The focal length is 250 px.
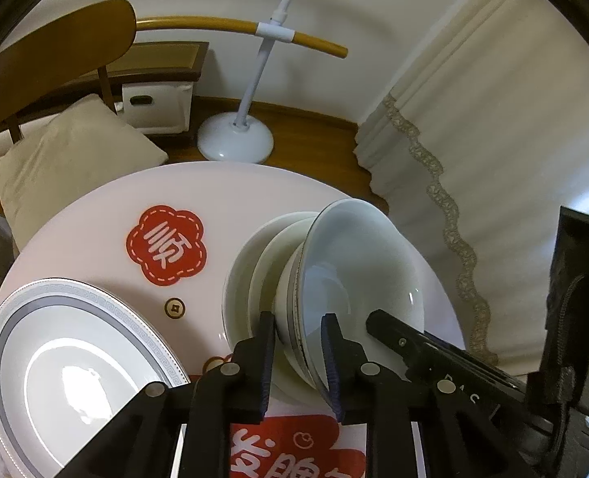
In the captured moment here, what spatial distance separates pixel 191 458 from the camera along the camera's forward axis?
0.038m

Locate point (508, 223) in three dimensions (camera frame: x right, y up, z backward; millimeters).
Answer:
(748, 69, -652)

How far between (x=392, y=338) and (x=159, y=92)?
41.97 inches

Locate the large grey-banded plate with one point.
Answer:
(70, 363)

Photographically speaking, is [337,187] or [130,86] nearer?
[130,86]

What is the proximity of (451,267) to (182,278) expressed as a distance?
1.019 meters

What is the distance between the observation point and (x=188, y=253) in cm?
21.0

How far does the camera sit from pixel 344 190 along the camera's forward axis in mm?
1330

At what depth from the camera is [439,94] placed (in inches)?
34.47

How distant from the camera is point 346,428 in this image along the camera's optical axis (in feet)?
0.623

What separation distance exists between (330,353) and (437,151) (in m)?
1.139

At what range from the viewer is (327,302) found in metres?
0.157

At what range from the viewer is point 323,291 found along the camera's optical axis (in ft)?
0.515

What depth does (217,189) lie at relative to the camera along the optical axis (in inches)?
9.66

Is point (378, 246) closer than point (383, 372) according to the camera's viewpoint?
No

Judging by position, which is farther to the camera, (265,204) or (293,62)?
(293,62)

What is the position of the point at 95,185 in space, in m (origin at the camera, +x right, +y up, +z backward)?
(-0.431, 0.125, -0.417)

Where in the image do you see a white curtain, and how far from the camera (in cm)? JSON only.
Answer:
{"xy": [497, 155], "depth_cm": 66.8}

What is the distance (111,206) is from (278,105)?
1421mm
